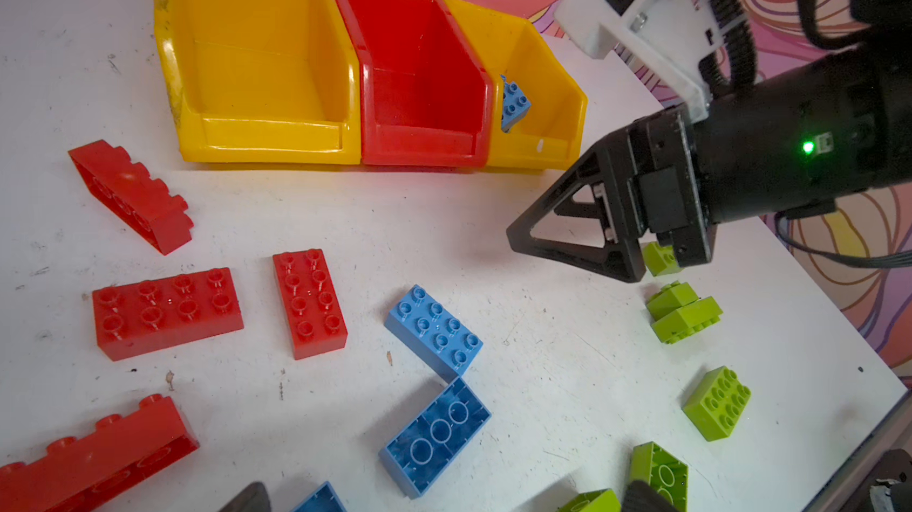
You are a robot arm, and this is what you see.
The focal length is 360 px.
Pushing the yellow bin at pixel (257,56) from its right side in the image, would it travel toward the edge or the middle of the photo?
the edge

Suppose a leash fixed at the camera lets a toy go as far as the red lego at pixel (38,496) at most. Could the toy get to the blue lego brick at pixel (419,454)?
no

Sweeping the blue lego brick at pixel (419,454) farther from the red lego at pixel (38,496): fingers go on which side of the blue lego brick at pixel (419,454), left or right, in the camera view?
left

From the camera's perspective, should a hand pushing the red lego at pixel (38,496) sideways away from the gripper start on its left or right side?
right

